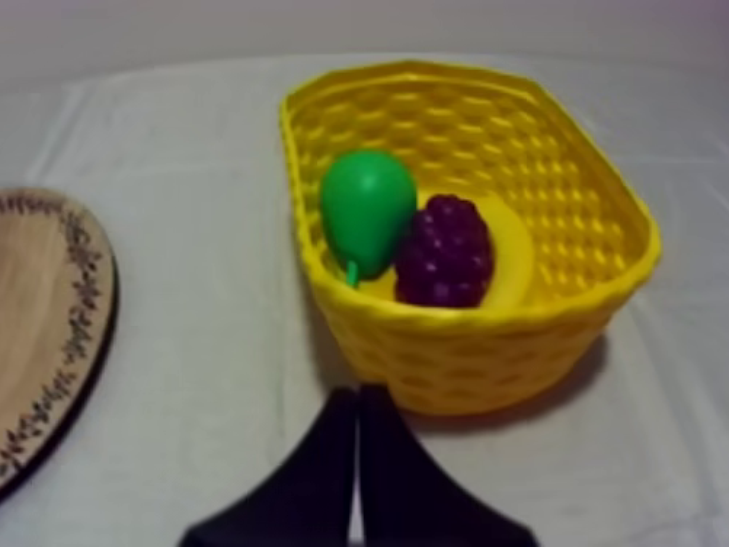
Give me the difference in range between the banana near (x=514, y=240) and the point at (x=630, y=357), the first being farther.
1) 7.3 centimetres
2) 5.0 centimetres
2
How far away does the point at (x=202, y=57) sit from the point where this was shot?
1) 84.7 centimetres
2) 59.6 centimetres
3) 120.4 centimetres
2
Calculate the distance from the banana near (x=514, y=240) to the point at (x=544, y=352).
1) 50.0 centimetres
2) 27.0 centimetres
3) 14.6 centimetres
3
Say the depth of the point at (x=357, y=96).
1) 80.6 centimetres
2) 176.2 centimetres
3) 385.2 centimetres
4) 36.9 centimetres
4
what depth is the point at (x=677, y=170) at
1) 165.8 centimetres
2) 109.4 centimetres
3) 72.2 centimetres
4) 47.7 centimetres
4
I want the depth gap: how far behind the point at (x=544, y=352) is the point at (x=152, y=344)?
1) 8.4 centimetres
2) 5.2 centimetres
1
